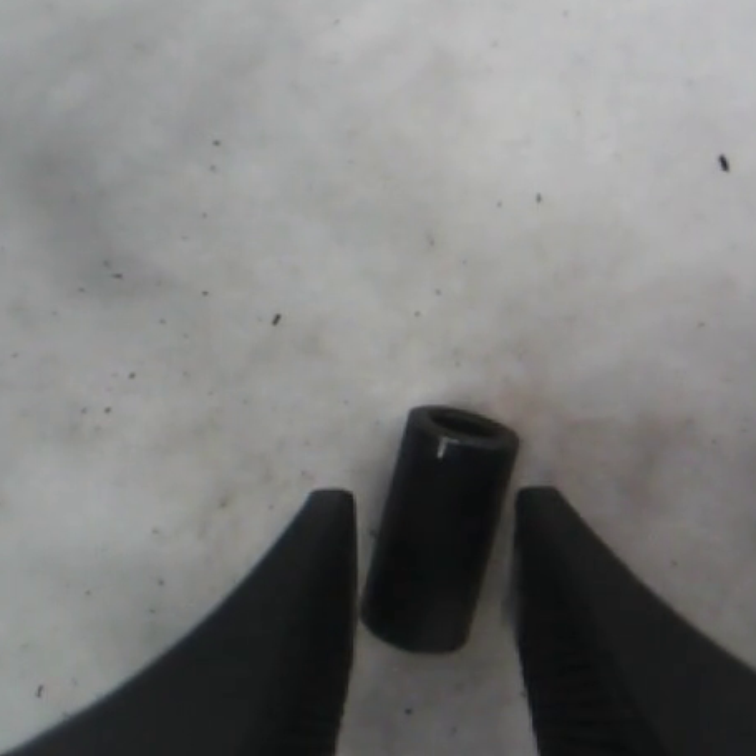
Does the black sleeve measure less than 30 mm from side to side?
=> yes
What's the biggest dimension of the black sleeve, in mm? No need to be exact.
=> 37
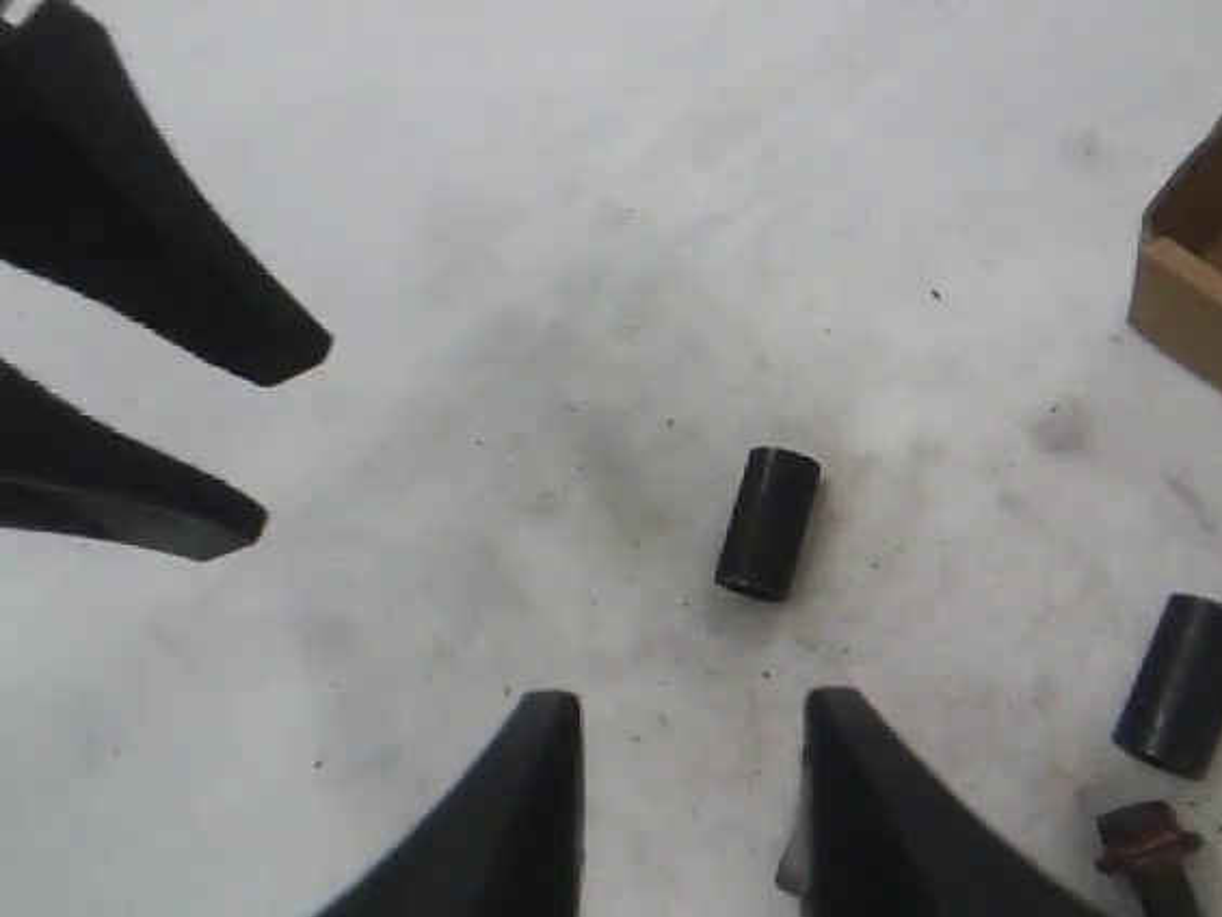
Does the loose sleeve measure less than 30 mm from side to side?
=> yes
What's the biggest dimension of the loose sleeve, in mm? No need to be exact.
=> 35
